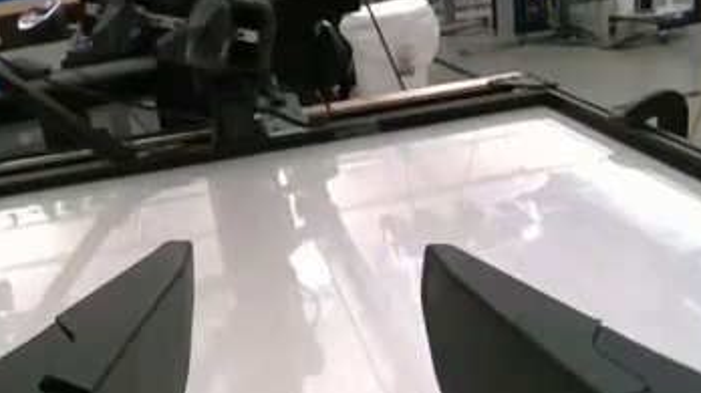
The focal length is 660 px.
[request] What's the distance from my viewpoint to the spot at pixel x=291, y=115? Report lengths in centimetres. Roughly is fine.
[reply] Its depth is about 83 centimetres.
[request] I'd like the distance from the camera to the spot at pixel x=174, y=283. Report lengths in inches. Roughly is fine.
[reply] 3 inches, roughly.
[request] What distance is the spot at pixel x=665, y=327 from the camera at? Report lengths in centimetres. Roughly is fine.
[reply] I'd say 44 centimetres.
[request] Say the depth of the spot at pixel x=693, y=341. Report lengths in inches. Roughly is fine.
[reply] Close to 17 inches.
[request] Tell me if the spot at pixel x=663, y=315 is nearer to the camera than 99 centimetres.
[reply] yes
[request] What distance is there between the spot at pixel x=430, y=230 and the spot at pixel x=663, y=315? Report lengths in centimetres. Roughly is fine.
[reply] It's about 18 centimetres.
